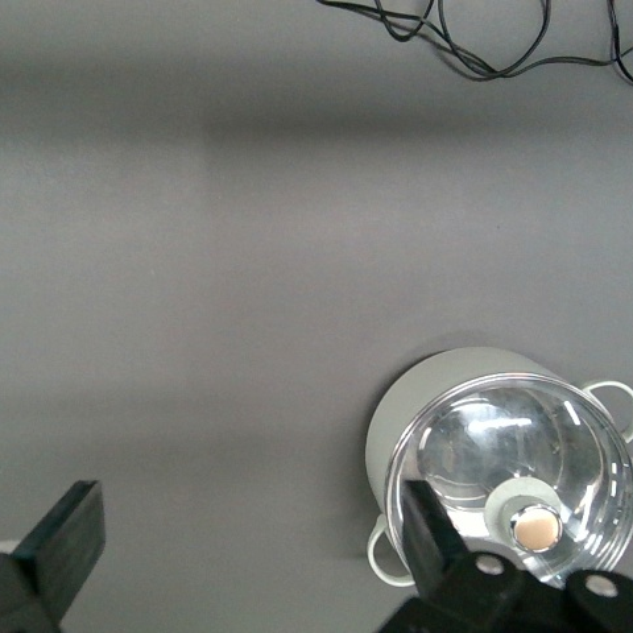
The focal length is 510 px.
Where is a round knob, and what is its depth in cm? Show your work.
Pixel: (534, 526)
Opposite edges: (511, 528), (562, 528)
Size in pixels = 562 - 511 = 51 px
Real size ≈ 4.2 cm
Distance = focal length * real size / size in pixels = 510 * 4.2 / 51 = 42.0 cm
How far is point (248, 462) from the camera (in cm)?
62.3
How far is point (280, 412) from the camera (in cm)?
61.5
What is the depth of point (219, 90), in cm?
57.1
